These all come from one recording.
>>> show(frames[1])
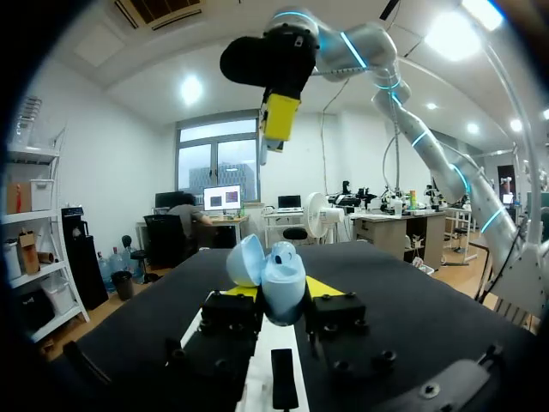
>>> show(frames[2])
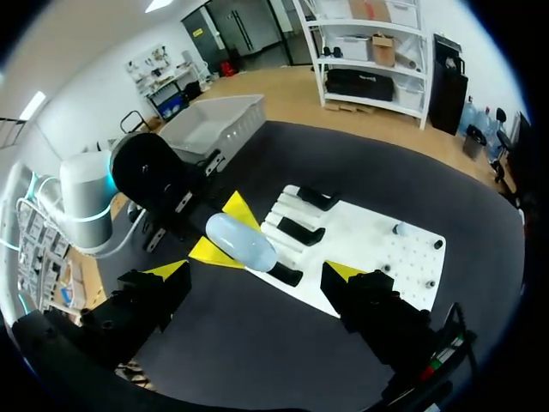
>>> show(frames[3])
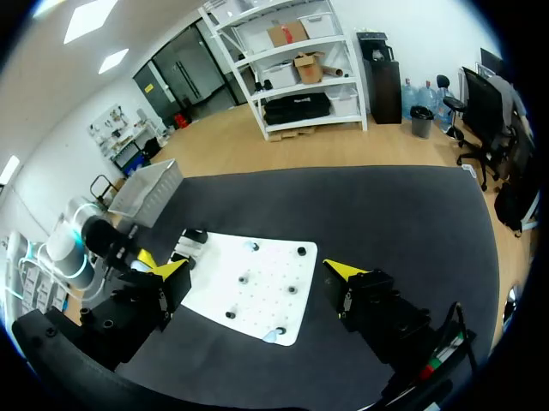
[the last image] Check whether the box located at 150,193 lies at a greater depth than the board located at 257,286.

Yes

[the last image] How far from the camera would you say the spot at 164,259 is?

0.37 m, roughly.

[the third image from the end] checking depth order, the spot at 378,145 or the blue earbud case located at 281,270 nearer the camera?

It's the blue earbud case located at 281,270.

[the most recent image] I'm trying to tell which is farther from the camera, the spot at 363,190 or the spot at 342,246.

Farther: the spot at 363,190

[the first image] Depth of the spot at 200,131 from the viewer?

Looks like 2.87 m.

